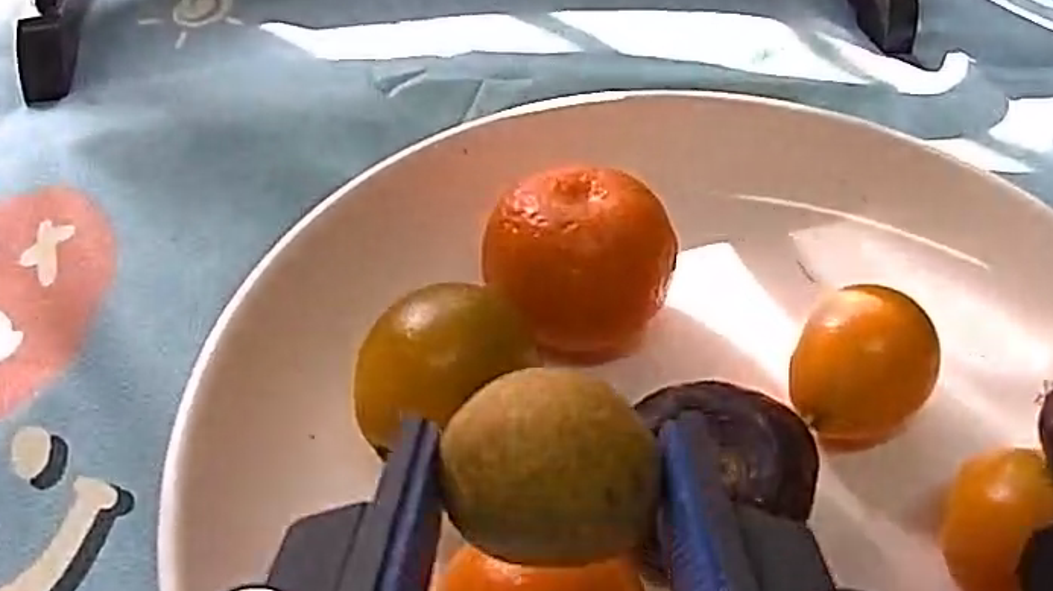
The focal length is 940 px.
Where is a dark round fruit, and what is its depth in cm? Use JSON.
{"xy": [751, 447], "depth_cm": 18.3}
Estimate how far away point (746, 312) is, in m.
0.246
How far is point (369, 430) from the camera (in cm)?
18.3
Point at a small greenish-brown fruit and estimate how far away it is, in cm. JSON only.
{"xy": [549, 465], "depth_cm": 11.1}
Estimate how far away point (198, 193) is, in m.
0.253
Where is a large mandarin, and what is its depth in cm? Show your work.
Position in the image: (579, 260)
Opposite edges: (525, 177), (642, 333)
Apparent size = sqrt((642 - 525)^2 + (333 - 177)^2) = 195 px
Real size: about 4.5 cm
Depth = focal length * real size / apparent size = 940 * 4.5 / 195 = 21.7 cm
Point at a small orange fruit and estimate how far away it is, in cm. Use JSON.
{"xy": [865, 363], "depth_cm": 20.0}
